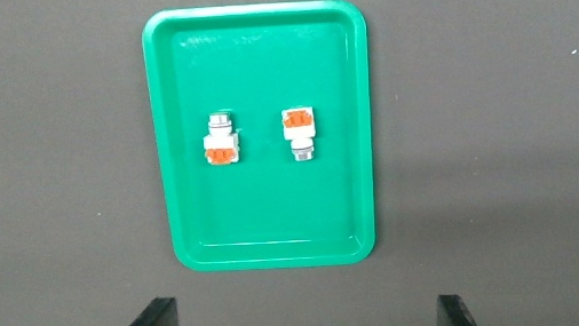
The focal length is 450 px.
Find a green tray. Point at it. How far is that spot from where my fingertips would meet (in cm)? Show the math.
Where the fingertips would meet: pixel (309, 325), depth: about 16.4 cm
Green tray: pixel (251, 62), depth: about 55.0 cm
Forward = object depth - fingertip depth = 55.0 - 16.4 = 38.6 cm
Right of the fingertips: about -9.7 cm
Down from the fingertips: about -18.1 cm
Distance = sqrt(forward^2 + right^2 + down^2) = sqrt(38.6^2 + (-9.7)^2 + (-18.1)^2) = 43.7 cm
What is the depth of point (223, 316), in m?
0.633
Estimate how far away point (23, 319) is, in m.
0.634
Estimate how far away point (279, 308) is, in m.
0.630
